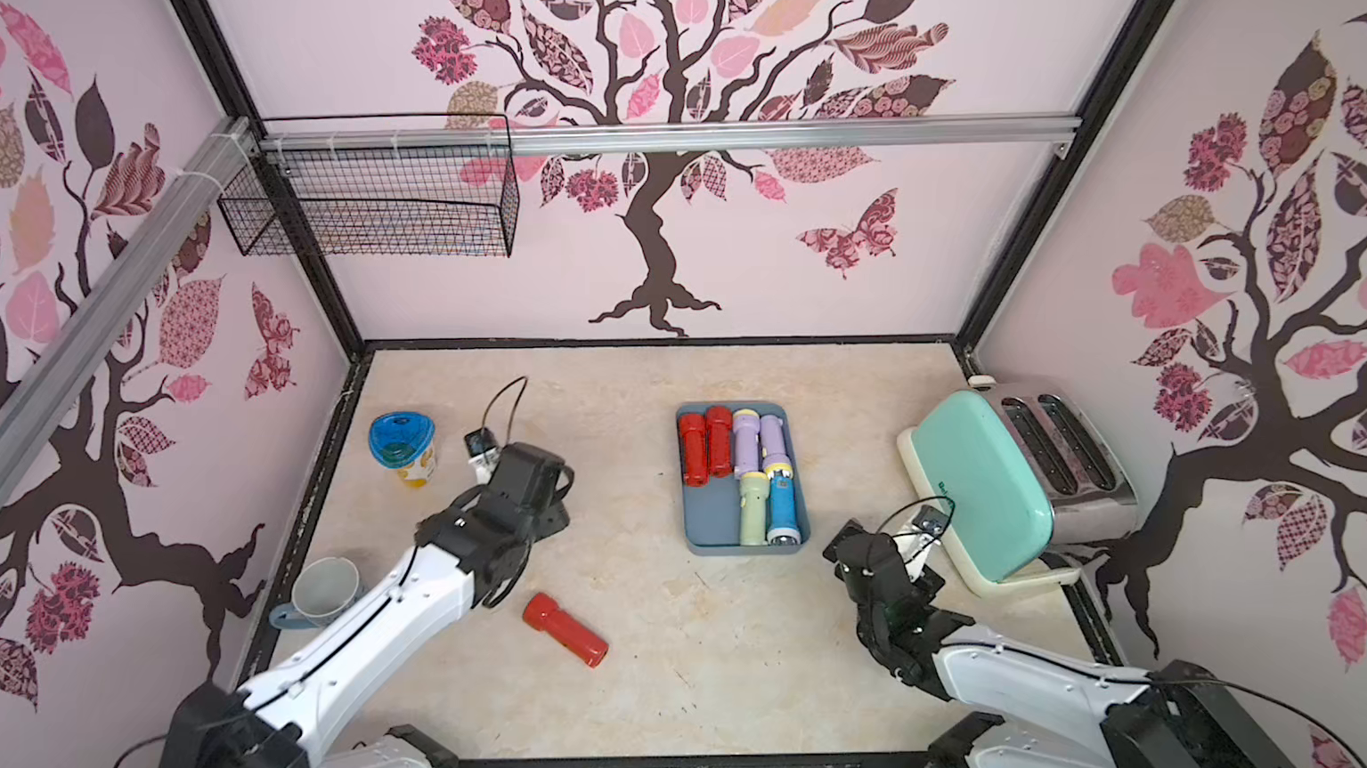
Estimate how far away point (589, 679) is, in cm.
84.3
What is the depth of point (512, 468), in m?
0.636
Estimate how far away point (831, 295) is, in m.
1.217
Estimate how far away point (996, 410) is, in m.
0.875
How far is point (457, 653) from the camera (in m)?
0.881
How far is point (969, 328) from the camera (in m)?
1.236
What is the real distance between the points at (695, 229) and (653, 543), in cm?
53.7
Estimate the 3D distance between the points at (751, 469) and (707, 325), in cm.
34.5
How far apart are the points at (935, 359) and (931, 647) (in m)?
0.730
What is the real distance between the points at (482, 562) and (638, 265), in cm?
72.5
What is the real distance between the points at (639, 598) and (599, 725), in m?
0.173
